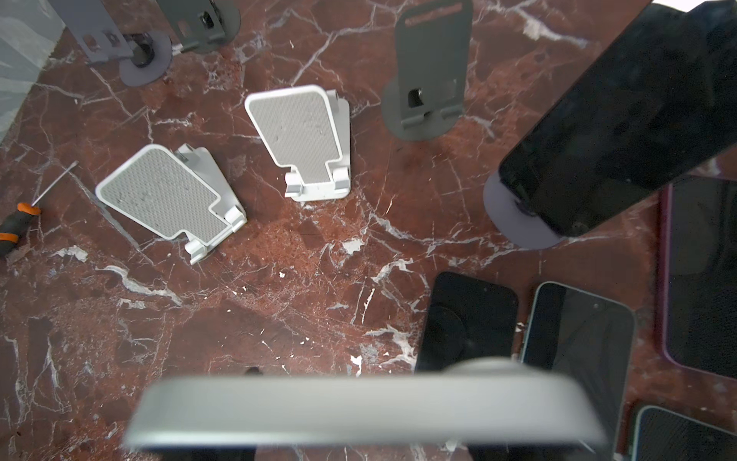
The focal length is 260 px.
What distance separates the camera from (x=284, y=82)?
12.47 inches

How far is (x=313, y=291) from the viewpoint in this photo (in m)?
0.257

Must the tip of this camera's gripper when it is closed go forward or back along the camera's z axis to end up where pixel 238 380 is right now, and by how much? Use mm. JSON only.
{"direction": "back", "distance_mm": 42}

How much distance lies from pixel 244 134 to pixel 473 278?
0.959ft

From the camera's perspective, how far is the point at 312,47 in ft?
1.057

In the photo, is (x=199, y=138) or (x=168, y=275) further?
(x=199, y=138)

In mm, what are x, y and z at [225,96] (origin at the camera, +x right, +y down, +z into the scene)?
(-170, -160, 327)

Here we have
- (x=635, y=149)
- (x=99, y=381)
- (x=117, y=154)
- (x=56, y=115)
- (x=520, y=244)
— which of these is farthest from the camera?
(x=56, y=115)

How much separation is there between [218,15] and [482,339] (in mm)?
485

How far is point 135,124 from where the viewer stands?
0.341 m

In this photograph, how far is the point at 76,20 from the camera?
0.295 m

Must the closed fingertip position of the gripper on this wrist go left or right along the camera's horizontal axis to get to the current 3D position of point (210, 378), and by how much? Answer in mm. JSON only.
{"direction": "left", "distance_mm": 32}

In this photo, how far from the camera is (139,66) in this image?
35.8cm

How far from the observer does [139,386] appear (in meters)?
0.263

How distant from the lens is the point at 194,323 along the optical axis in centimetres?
26.9

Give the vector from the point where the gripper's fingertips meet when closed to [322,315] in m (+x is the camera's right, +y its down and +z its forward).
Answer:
(-0.037, 0.024, 0.155)

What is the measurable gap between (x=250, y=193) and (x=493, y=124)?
0.268m

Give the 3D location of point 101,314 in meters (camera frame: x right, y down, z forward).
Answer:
(-0.289, 0.085, 0.288)

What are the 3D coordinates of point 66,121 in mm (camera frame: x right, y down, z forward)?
(-412, -145, 362)

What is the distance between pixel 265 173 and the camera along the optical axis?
0.964ft

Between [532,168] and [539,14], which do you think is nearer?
[532,168]

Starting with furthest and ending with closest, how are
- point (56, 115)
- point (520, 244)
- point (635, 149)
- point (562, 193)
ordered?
point (56, 115) → point (520, 244) → point (562, 193) → point (635, 149)

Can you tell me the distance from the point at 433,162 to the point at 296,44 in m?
0.228

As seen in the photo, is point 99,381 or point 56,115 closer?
point 99,381

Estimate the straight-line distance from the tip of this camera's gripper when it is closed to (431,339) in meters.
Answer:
0.148

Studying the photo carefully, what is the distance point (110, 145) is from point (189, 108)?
0.118 meters

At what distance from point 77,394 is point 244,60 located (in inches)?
15.81
